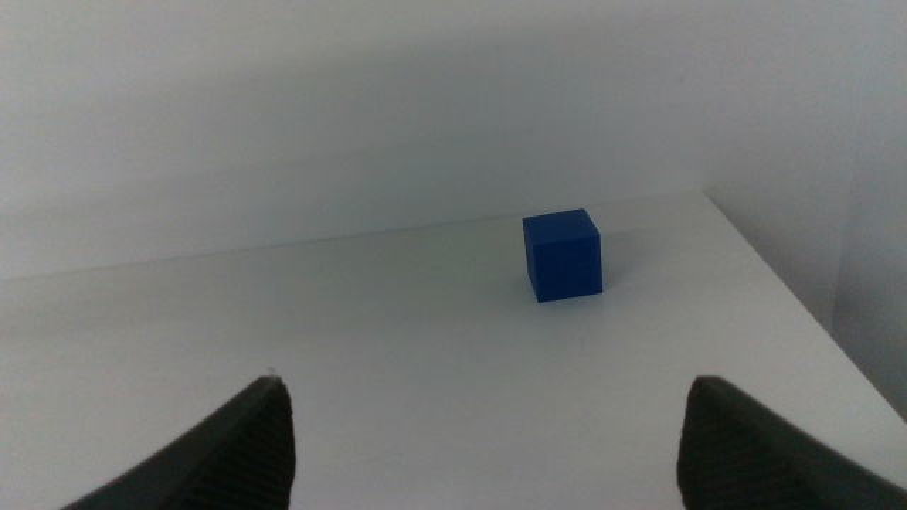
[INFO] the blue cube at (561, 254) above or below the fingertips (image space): above
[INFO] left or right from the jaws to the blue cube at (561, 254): right
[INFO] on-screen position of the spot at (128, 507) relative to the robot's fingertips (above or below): below
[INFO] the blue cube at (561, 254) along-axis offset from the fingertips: 340 millimeters
